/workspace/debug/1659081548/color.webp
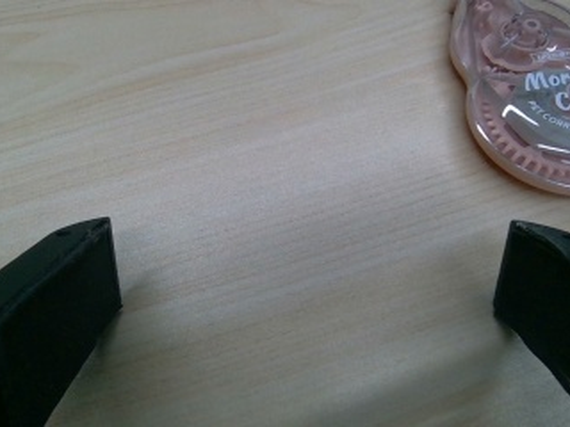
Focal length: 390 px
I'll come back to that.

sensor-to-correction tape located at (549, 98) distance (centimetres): 11.0
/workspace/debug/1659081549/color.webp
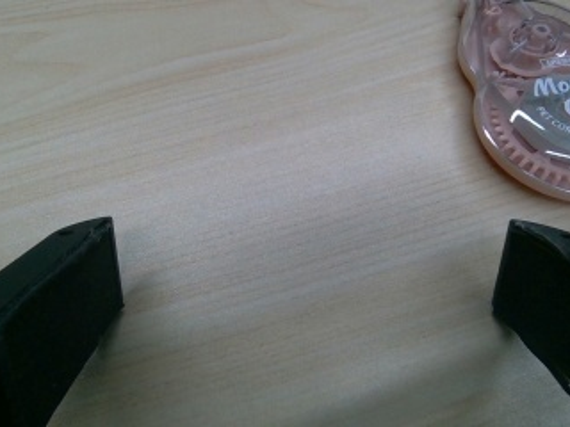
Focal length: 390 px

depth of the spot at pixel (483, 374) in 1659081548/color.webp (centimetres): 9.5
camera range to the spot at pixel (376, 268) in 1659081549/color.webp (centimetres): 10.5
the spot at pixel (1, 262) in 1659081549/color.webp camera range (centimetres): 10.3
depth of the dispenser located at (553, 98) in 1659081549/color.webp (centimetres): 11.0
